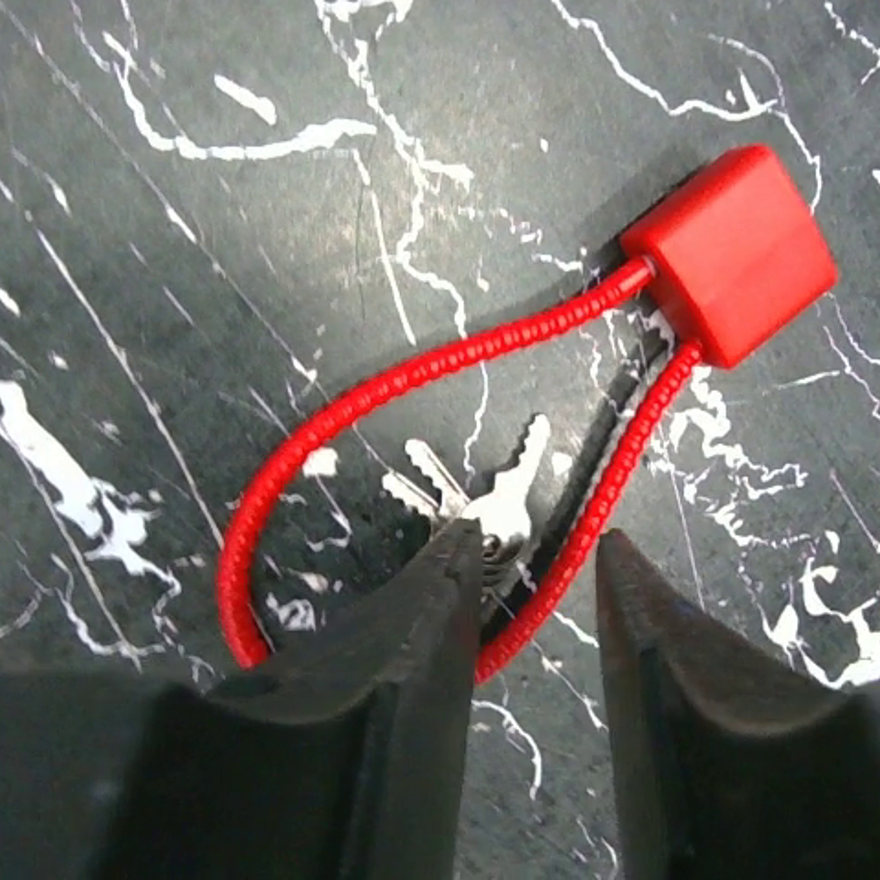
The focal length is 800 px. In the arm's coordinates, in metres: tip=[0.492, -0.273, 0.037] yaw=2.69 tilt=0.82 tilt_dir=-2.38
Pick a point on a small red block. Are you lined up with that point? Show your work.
Small red block: at (732, 246)
Spot straight below the gripper: (511, 525)
Offset right in the image: about 0.037 m
Offset up in the image: about 0.056 m
Image right, in the arm's axes = (cos(yaw), sin(yaw)) = (cos(2.69), sin(2.69)) = (-0.900, 0.436)
Image up, in the arm's axes = (-sin(yaw), cos(yaw)) = (-0.436, -0.900)
Move = offset right * image right + offset up * image up = 0.037 * (-0.900, 0.436) + 0.056 * (-0.436, -0.900) = (-0.058, -0.034) m
New position = tip + move = (0.492, -0.273) + (-0.058, -0.034) = (0.434, -0.307) m
Length of the move = sqrt((-0.058)^2 + (-0.034)^2) = 0.067 m
Lined up (within 0.02 m)? 0.067 >= 0.02, so no
